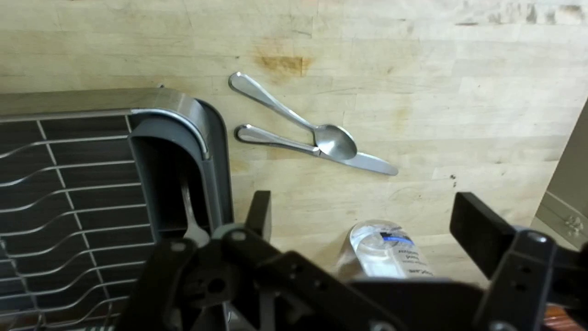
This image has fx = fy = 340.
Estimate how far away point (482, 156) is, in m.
0.529
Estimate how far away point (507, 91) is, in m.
0.479
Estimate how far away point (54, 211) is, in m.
0.405
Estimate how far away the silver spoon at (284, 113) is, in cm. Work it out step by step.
Actual size ≈ 20.0 cm
Edges: (229, 83), (356, 153)
Apparent size = √((356 - 229)² + (153 - 83)²) = 145 px
Depth = focal length × actual size / apparent size = 340 × 20.0 / 145 = 46.9 cm
